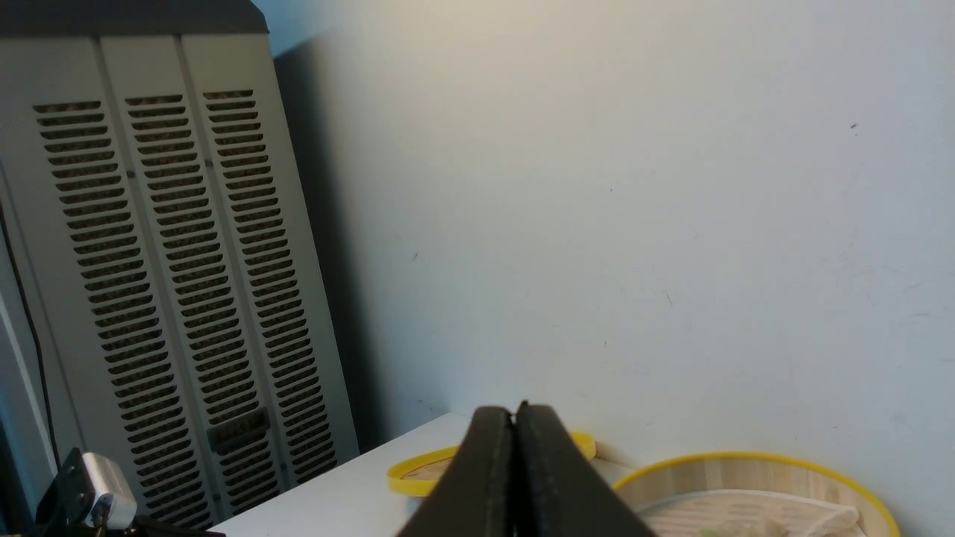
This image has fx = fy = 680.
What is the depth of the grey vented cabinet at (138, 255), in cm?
102.8
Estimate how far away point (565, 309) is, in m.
0.879
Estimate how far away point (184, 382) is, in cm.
108.2
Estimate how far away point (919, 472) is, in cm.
60.6
